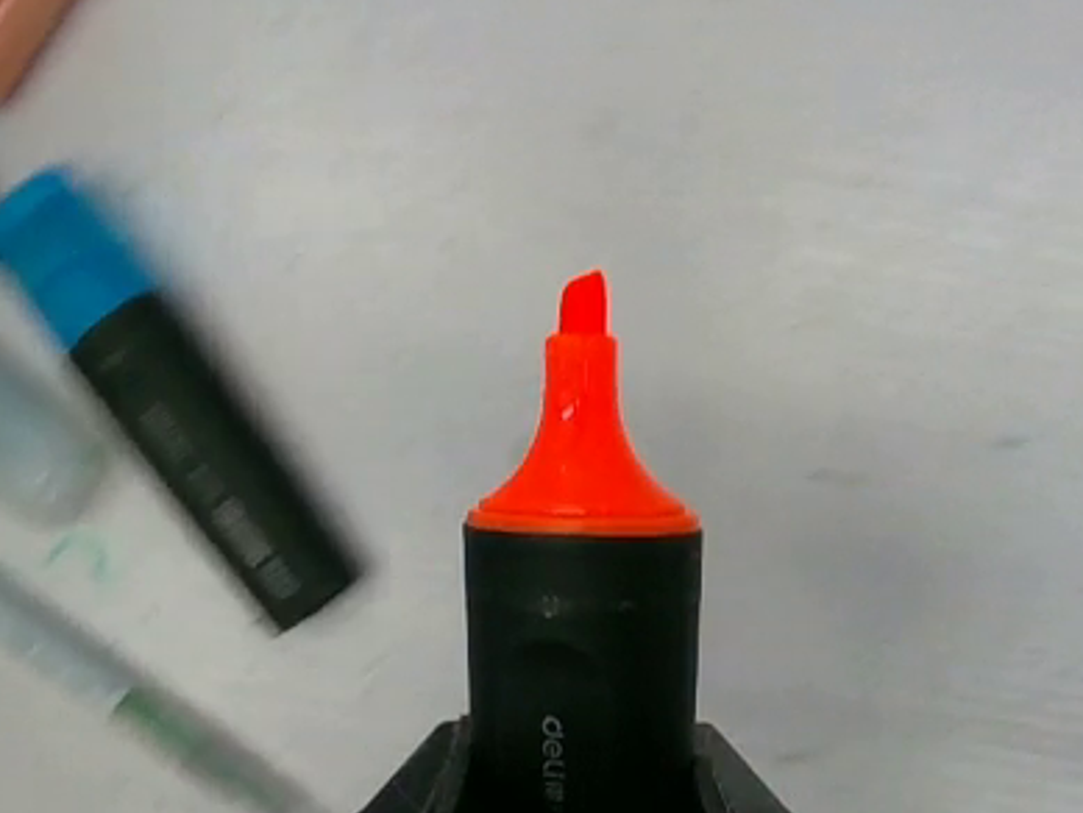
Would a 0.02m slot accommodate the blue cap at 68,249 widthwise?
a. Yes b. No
b
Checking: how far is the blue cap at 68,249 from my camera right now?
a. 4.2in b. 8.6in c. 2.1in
b
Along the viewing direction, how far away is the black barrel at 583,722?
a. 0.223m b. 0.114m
b
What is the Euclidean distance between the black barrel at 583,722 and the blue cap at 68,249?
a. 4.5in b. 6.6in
b
